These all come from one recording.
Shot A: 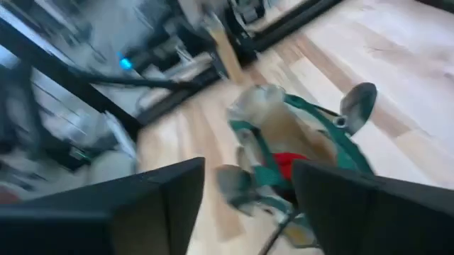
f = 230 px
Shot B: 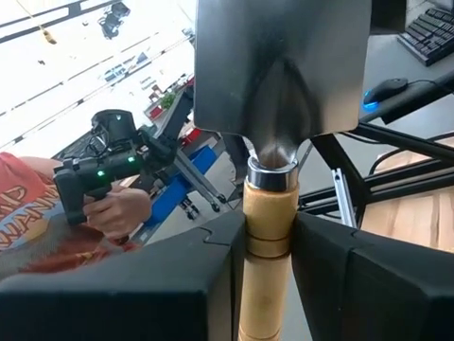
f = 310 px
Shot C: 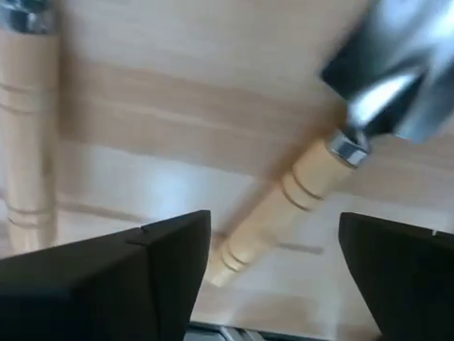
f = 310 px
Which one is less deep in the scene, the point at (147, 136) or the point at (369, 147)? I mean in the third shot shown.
The point at (369, 147).

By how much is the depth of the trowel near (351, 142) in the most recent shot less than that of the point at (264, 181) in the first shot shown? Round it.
13cm.

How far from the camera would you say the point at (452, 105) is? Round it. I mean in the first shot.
~32cm.

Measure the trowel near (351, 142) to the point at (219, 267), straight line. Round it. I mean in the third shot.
~9cm.

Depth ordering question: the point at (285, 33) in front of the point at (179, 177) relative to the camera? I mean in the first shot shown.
No.

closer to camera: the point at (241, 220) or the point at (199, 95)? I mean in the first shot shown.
The point at (241, 220).

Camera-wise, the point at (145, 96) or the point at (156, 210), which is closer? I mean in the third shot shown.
The point at (145, 96).

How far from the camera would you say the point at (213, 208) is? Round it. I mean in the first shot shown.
~42cm.

